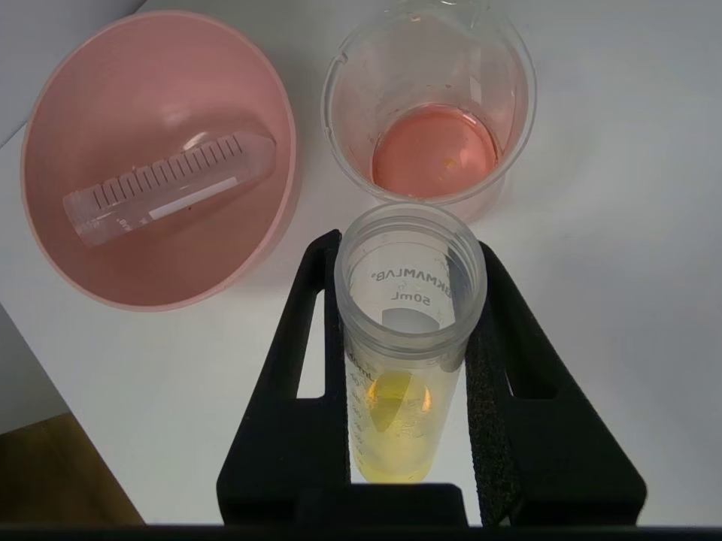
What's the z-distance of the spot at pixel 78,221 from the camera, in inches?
approx. 9.8 in
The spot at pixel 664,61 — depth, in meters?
approx. 0.265 m
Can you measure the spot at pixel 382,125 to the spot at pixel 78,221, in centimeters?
approx. 17.0 cm
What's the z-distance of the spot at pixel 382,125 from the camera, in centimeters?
approx. 27.5 cm
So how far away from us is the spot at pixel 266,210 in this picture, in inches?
approx. 11.6 in
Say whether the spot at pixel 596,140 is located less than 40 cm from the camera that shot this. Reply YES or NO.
YES
